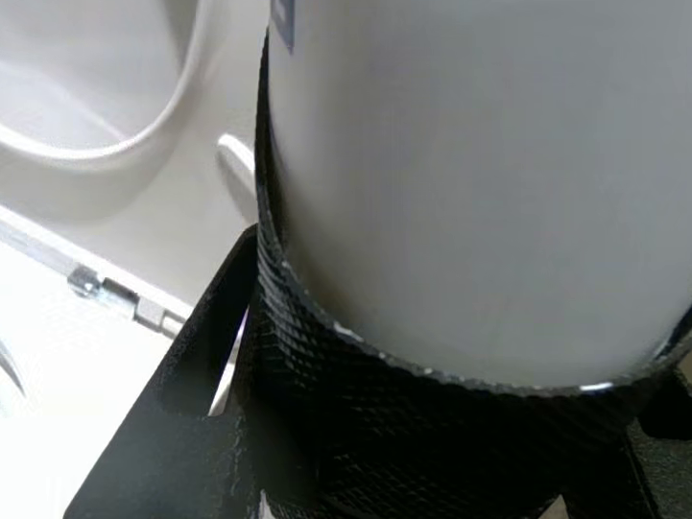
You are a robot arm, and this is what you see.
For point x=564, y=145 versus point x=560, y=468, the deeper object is point x=560, y=468.
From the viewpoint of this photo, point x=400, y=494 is eight centimetres away.
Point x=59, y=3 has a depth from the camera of thirty-five centimetres.
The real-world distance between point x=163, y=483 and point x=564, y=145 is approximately six centimetres.
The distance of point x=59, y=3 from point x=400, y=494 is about thirty-seven centimetres.
